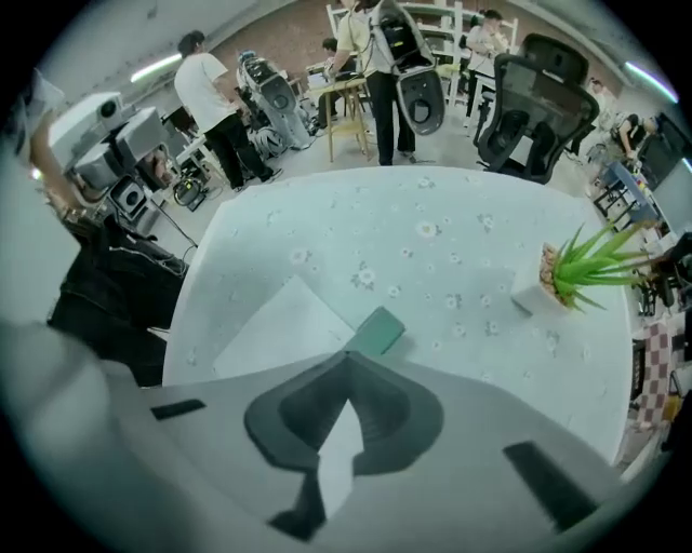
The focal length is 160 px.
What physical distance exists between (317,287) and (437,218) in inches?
6.03

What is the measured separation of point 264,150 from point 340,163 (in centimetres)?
114.1

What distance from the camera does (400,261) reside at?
0.15m

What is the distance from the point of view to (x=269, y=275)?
178 mm

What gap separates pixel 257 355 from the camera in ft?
0.48

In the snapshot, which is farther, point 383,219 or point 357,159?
point 357,159

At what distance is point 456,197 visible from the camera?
17.3 cm

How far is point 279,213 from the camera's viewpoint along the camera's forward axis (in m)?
0.22

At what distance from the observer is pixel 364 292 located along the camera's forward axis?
0.495ft

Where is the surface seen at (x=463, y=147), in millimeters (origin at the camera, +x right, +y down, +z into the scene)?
(1337, -1453, 1367)

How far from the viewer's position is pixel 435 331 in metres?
0.13

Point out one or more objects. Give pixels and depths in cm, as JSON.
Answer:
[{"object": "teal stapler", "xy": [382, 331], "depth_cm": 11.2}, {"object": "paper", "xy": [276, 321], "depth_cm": 15.6}]

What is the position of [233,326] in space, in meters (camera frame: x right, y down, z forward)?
(-0.136, 0.065, 0.163)

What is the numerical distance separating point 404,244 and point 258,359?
193mm

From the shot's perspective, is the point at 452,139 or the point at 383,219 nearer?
the point at 383,219

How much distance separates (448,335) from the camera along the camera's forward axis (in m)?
0.12

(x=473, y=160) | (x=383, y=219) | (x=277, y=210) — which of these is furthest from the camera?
(x=473, y=160)

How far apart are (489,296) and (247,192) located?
395 mm
